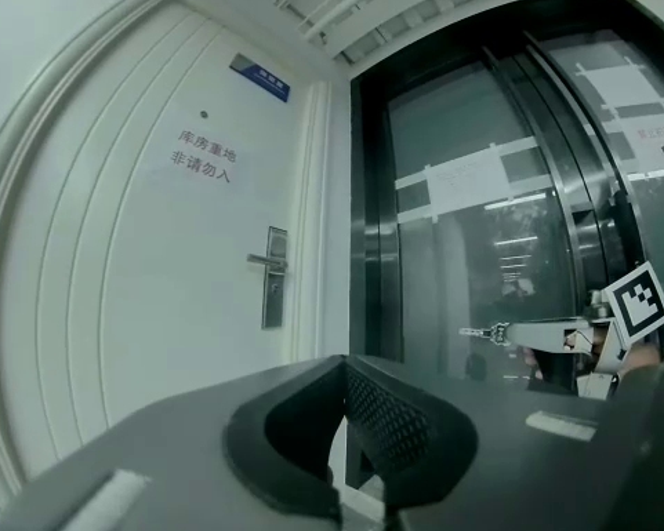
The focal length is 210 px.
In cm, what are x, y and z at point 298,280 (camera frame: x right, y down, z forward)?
(-11.2, 5.2, 70.2)

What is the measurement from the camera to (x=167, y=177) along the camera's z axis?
455 millimetres

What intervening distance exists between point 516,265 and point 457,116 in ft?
2.455

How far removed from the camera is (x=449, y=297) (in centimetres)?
72.7

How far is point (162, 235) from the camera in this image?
447 millimetres

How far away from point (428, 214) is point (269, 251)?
0.662 m

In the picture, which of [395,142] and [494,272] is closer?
[494,272]

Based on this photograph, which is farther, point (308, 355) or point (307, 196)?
point (307, 196)

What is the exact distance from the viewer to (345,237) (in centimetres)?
91.1

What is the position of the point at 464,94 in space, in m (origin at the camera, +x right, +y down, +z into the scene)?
(0.658, -0.858, 0.735)

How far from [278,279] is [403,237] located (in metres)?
0.571

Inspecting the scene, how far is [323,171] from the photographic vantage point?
0.817 meters

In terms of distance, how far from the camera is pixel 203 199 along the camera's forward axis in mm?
527

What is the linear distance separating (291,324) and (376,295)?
1.321 ft

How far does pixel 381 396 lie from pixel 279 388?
1.61 inches

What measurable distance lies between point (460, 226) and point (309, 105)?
891 millimetres

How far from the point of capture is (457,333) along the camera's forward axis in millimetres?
683

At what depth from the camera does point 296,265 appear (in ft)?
2.328

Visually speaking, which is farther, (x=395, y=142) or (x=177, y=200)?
(x=395, y=142)

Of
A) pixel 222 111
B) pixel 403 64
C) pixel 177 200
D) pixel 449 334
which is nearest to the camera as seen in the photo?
pixel 177 200

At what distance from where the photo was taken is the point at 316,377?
0.286ft

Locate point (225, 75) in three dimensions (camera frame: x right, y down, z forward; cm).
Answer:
(-41.0, -70.2, 55.8)

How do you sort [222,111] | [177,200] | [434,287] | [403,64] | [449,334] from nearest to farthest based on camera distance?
[177,200], [222,111], [449,334], [434,287], [403,64]
